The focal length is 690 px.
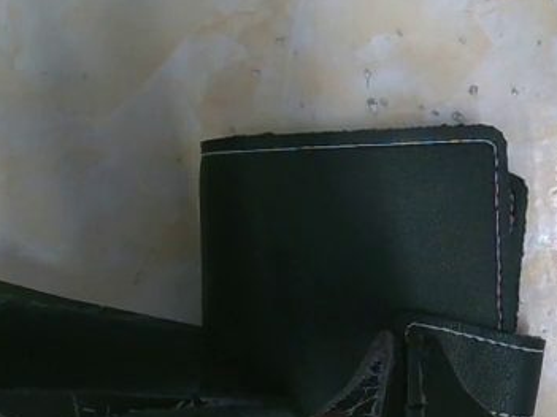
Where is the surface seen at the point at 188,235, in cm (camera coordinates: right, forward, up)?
(-2.1, 18.0, -0.7)

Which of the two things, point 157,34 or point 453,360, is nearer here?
point 453,360

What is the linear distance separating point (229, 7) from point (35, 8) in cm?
4.6

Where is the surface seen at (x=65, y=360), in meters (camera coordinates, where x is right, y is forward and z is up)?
(-0.043, 0.152, -0.032)

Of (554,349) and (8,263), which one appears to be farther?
(8,263)

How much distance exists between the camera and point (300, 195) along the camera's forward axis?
16.5 cm

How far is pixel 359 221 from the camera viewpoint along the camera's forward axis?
6.38 inches

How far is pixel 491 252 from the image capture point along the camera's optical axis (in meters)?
0.157

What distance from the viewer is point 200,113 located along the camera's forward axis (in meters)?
0.177

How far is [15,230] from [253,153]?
0.064 m

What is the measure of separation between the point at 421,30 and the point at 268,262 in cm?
6.7

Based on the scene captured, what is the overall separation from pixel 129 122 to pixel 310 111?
44mm

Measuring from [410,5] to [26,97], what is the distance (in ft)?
0.313

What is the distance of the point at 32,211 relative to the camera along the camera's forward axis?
0.608 feet

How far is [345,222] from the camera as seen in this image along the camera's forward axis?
163 millimetres

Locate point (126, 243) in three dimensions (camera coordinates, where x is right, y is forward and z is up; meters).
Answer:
(-0.037, 0.182, -0.009)

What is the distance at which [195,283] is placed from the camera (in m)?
0.180

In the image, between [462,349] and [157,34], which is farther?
[157,34]

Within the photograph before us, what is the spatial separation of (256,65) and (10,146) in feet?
0.207

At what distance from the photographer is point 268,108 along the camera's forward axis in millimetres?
174

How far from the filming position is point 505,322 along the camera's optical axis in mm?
159
